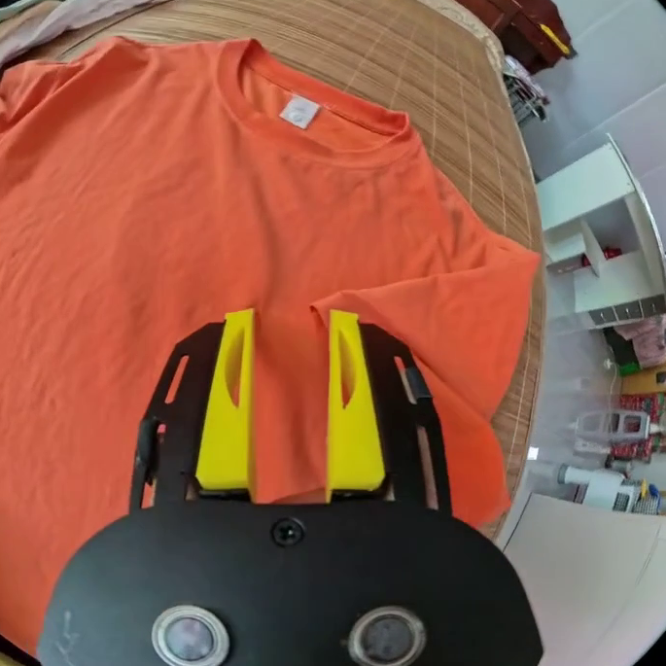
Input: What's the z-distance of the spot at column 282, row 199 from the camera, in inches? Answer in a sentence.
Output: The range from the camera to the spot at column 282, row 199 is 8.2 inches.
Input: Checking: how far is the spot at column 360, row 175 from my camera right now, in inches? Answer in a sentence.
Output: From where the picture was taken, the spot at column 360, row 175 is about 9.6 inches away.
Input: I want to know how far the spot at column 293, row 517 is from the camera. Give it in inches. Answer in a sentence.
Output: From the lens, the spot at column 293, row 517 is about 1.9 inches away.
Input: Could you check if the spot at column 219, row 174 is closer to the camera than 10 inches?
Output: yep
